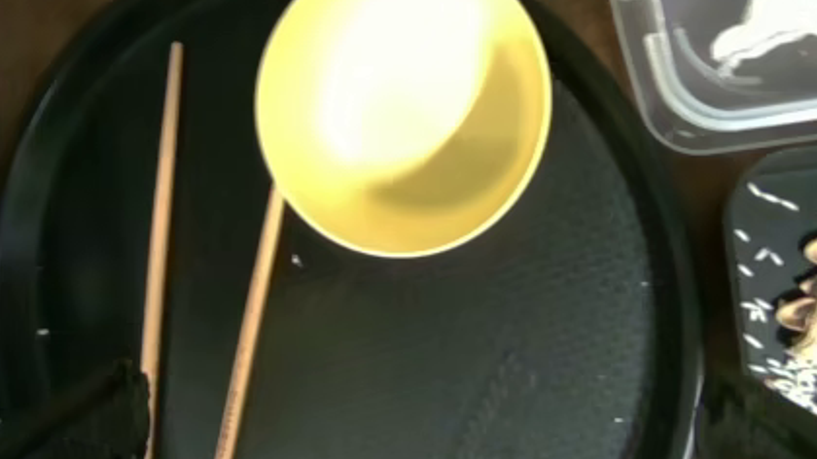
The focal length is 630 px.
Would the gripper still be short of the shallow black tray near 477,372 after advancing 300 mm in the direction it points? nope
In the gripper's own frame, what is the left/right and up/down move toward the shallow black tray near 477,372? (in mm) Shift 25 mm right and 132 mm down.
